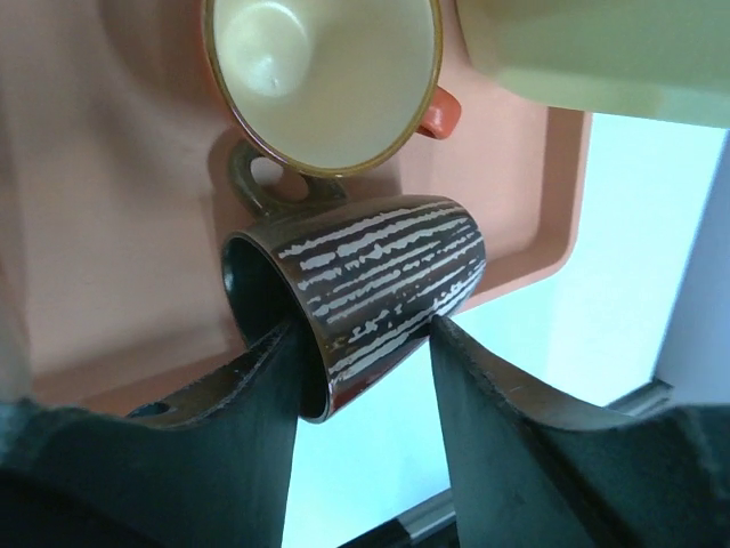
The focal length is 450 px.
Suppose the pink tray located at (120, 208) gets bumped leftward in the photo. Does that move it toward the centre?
No.

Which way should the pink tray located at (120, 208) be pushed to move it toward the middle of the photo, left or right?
Right.

